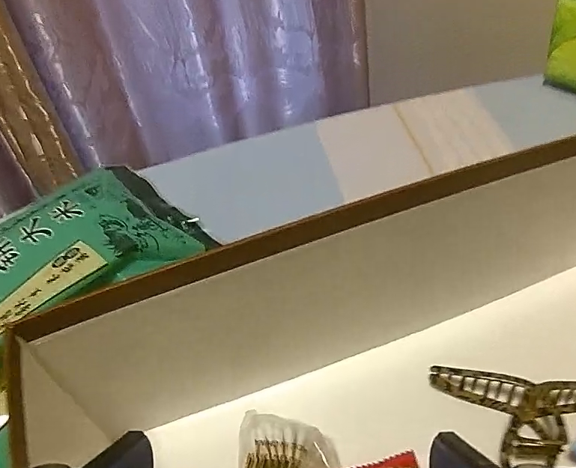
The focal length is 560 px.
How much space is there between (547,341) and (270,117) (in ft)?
3.96

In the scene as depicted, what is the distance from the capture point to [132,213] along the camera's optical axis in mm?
365

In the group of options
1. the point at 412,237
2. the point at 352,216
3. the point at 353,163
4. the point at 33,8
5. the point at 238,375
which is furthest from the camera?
the point at 33,8

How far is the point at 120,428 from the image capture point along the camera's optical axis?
278 millimetres

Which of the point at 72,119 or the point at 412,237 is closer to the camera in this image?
the point at 412,237

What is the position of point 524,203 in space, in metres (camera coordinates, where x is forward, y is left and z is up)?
(0.256, -0.115, 0.017)

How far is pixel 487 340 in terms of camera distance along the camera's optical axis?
0.30 m

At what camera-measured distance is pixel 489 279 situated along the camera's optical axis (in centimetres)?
29.4

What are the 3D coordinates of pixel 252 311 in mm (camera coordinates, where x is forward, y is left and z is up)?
(244, 16, -34)

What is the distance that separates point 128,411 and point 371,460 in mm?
127

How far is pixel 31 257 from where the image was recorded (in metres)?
0.33

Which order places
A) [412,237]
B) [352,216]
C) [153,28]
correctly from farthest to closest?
[153,28] → [412,237] → [352,216]

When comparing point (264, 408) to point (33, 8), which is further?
point (33, 8)

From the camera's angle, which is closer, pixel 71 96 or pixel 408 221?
pixel 408 221

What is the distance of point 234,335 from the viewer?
9.96 inches

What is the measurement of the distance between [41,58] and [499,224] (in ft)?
3.66

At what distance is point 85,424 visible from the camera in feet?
0.82

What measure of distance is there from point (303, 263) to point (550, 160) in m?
0.12

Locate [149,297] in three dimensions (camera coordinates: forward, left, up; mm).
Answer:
(217, 55, -24)

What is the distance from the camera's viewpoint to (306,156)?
0.43 m

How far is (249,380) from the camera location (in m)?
0.28

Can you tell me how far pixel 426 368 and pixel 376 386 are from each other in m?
0.03

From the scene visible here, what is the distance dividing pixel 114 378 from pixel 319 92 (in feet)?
4.13
